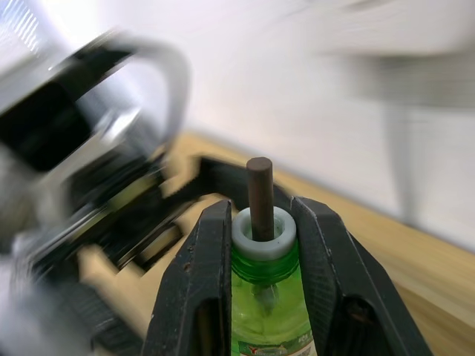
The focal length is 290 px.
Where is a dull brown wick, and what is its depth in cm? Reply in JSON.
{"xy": [260, 194], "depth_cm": 8.0}
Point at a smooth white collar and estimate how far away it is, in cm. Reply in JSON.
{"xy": [264, 250], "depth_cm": 8.3}
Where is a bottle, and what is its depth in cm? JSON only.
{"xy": [271, 315], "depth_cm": 9.2}
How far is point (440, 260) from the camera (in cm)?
24.2
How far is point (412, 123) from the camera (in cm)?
20.9
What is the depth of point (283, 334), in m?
0.093
